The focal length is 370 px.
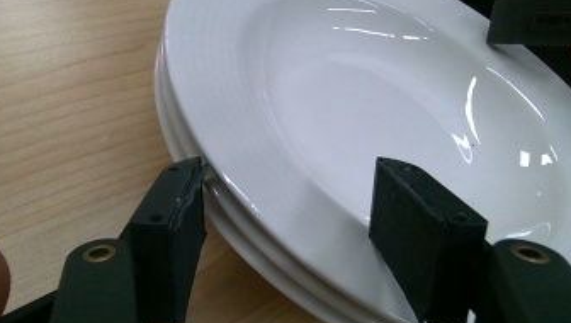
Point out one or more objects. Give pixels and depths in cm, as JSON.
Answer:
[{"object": "top plate", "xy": [373, 72], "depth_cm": 20.8}]

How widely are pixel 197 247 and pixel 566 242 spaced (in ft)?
0.50

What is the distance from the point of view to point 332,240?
0.10m

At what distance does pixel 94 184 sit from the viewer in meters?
0.14

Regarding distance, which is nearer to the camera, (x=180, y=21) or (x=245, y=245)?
(x=245, y=245)

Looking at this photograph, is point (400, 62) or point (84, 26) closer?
point (84, 26)

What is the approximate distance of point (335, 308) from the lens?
10.4cm

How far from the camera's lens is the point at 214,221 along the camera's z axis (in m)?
0.10

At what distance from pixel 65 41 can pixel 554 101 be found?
0.840 feet

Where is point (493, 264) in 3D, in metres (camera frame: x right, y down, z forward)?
(0.037, 0.018, 0.068)

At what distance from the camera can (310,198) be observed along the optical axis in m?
0.10

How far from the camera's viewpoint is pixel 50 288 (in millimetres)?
112

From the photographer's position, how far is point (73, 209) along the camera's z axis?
12.9cm

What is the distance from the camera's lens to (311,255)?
4.19 inches

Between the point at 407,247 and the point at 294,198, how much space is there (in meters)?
0.03

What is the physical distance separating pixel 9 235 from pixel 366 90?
0.557 ft

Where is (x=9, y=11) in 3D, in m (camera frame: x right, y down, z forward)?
(-0.136, -0.074, 0.172)
